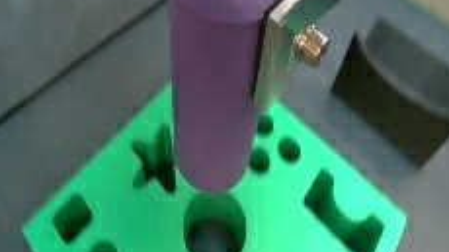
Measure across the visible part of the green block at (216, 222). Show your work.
Real size ≈ 31.3 cm
Endpoints: (30, 222), (405, 222)
Apparent size = 405 − 30 = 375 px
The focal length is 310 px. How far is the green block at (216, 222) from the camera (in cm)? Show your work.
Depth = focal length × real size ÷ apparent size = 310 × 31.3 ÷ 375 = 25.9 cm
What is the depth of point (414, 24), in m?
0.455
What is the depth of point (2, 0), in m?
0.342
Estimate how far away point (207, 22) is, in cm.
10.8
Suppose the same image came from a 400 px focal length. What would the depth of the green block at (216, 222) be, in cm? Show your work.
Depth = focal length × real size ÷ apparent size = 400 × 31.3 ÷ 375 = 33.4 cm
